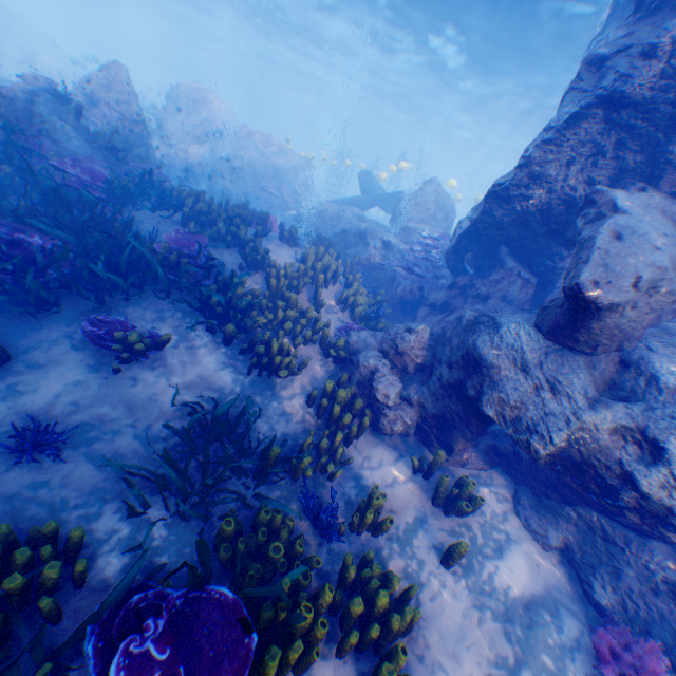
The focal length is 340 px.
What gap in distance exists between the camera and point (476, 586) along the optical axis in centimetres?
468

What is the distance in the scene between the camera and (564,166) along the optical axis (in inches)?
238

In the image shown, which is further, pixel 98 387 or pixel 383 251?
pixel 383 251

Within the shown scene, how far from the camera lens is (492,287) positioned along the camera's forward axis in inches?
292

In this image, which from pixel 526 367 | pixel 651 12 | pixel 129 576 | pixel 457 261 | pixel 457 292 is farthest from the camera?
pixel 457 261

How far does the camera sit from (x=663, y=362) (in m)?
4.80

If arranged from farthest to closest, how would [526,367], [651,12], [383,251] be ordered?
[383,251], [651,12], [526,367]

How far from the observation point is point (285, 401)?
20.4ft

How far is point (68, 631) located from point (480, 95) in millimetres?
36027

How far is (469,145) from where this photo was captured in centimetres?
4866

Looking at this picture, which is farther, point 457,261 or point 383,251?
point 383,251

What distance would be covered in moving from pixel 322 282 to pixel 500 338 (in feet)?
16.2

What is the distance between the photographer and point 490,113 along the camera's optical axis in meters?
31.0

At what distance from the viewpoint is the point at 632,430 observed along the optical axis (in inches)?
168

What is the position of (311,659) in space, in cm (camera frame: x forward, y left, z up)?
(319, 25, -304)

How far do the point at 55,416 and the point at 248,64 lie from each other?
66.4 meters

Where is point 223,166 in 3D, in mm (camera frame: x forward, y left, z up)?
(18594, 6304, 9442)

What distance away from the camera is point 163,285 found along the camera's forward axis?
6.72m

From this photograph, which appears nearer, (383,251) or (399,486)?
(399,486)

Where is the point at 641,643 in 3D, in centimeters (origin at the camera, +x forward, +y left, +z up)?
(420, -377, -380)

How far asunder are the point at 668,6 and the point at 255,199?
16.5 m

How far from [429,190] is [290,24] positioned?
25.0 m

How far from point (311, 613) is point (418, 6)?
25598 mm
